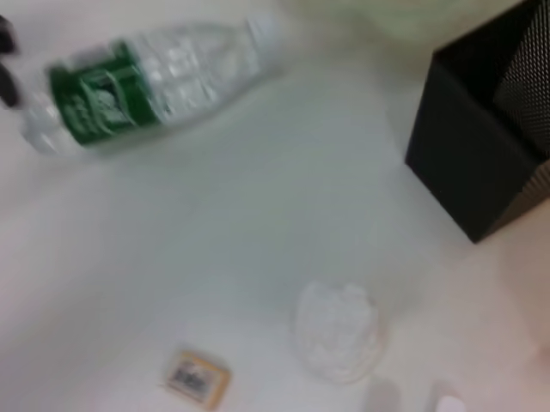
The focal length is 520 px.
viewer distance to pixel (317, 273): 32.0 cm
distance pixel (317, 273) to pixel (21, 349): 18.7 cm
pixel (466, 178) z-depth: 27.8 cm
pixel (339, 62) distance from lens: 37.8 cm
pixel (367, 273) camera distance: 31.7 cm
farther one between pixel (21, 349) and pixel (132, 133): pixel (132, 133)
